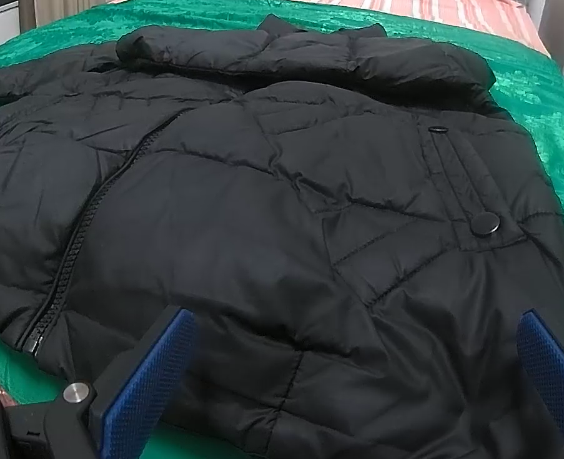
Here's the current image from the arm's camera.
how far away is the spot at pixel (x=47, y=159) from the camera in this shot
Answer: Approx. 21.1 cm.
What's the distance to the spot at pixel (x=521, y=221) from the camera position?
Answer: Approx. 17.1 cm.
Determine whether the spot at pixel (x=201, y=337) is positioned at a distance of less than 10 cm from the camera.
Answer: No.
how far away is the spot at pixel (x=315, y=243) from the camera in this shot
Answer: Approx. 16.6 cm.
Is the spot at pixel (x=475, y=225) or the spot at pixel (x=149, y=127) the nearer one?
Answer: The spot at pixel (x=475, y=225).
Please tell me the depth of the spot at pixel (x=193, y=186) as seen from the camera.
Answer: Approx. 19.4 cm.
